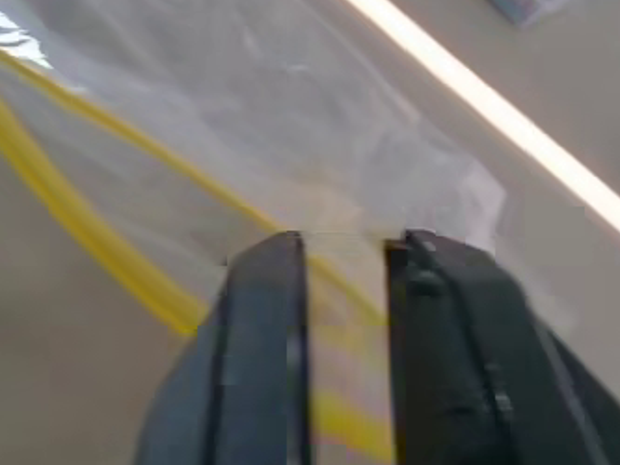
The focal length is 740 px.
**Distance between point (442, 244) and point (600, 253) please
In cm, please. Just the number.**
29.2

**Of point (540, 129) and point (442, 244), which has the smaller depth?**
point (442, 244)

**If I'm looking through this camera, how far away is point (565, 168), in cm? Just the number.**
38.2

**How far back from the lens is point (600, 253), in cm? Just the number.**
35.4

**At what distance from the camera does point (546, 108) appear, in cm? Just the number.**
40.6

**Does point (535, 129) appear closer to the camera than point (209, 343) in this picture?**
no

